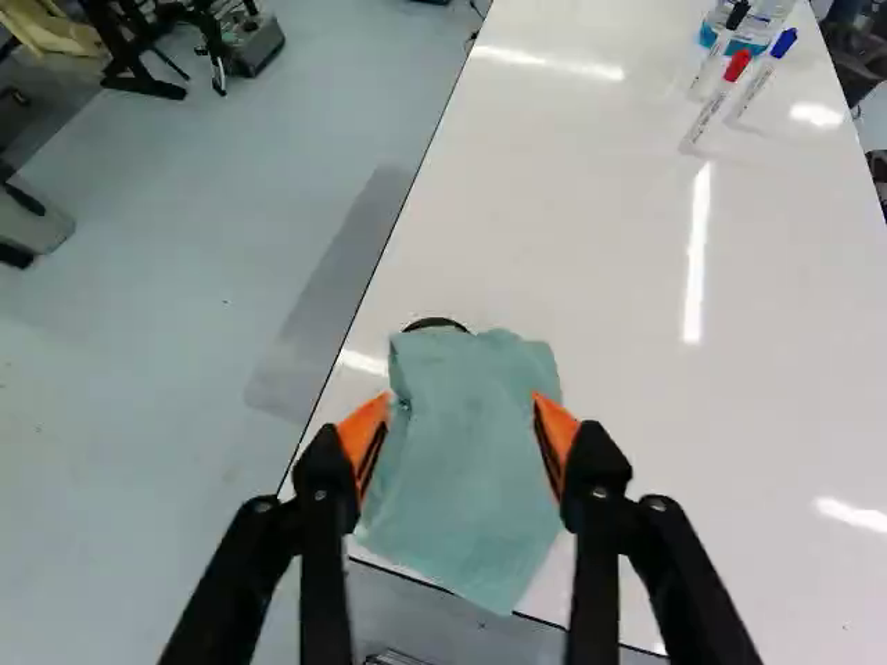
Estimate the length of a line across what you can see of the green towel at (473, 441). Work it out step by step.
Physical size ≈ 20.7 cm
Edge pixels: (448, 588), (493, 330)
Apparent size = √((493 − 448)² + (588 − 330)²) = 262 px
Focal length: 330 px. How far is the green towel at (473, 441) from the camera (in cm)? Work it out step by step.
Depth = focal length × physical size / apparent size = 330 × 20.7 / 262 = 26.1 cm
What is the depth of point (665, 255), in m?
0.38
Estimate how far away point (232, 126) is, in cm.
163.1
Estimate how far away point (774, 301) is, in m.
0.35
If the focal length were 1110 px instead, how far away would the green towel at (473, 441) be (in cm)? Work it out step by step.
Depth = focal length × physical size / apparent size = 1110 × 20.7 / 262 = 87.7 cm
